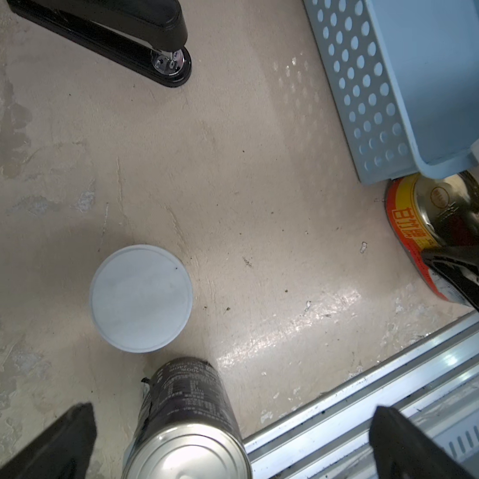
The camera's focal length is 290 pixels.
Q: Would a 10 cm slot accommodate the round white can lid widthwise? (Y/N)
A: Y
Q: Given the flat oval metal tin and the round white can lid, return the one closer to the camera.
A: the round white can lid
Q: Checking: how far is the flat oval metal tin @ (438, 218) from the round white can lid @ (142, 297)? [cm]
A: around 25.9 cm
